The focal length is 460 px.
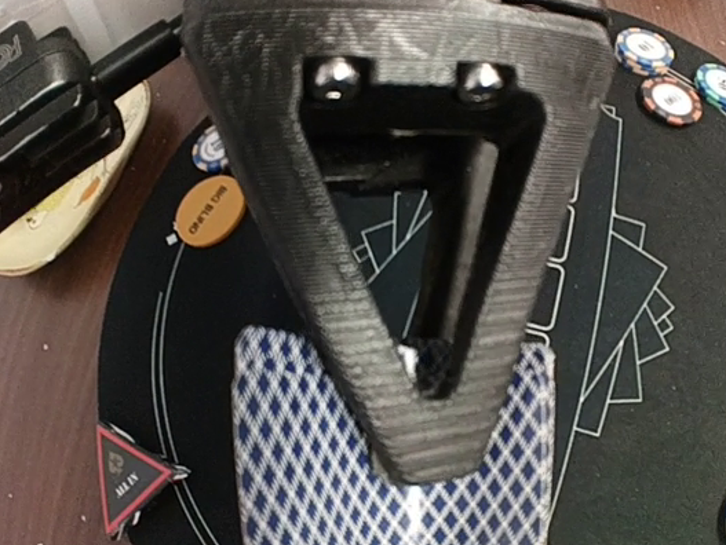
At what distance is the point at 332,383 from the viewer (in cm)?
6.9

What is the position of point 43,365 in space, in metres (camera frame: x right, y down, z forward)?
(-0.226, 0.059, 0.270)

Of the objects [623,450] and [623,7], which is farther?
[623,7]

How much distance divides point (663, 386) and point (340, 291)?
0.183 m

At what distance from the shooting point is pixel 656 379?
0.177 m

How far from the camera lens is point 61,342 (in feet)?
0.897

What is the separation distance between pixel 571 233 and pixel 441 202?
0.138 metres

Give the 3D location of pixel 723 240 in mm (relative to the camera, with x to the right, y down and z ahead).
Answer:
(189, -21, 193)

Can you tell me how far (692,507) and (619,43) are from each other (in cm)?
27.9

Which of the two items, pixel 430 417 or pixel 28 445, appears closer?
pixel 430 417

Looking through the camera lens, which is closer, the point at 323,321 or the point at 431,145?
the point at 323,321

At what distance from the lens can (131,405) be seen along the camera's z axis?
0.776 feet

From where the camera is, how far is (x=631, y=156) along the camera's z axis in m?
0.225

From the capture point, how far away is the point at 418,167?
0.352 ft

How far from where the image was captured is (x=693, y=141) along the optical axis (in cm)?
22.0

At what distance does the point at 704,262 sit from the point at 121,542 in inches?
13.80

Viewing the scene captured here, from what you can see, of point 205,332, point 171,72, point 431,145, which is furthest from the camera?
point 171,72

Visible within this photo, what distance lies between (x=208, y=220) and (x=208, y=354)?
3.20 inches

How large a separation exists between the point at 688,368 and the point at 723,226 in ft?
0.281

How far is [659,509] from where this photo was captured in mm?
153

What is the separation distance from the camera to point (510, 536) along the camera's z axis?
64mm

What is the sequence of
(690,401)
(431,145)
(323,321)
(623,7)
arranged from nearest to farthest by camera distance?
(323,321)
(431,145)
(690,401)
(623,7)

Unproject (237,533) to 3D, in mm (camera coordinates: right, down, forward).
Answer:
(-64, 124, 195)
